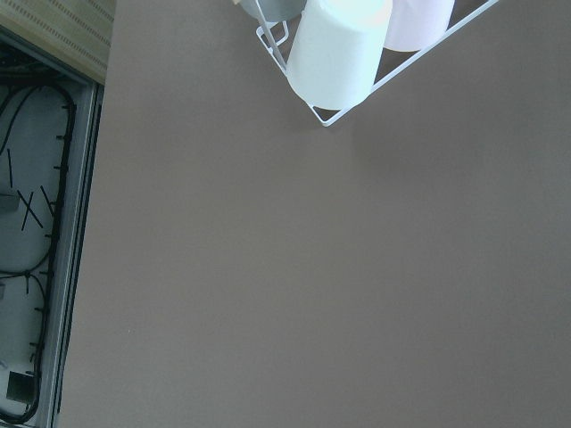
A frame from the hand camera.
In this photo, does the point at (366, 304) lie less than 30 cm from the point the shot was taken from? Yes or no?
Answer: no
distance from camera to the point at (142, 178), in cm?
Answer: About 50 cm.
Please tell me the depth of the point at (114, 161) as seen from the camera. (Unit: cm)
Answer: I'd estimate 51 cm.
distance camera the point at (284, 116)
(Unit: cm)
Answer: Somewhere near 47 cm.
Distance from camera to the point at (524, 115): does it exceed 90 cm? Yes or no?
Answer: no
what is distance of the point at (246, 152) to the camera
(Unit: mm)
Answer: Close to 476 mm.
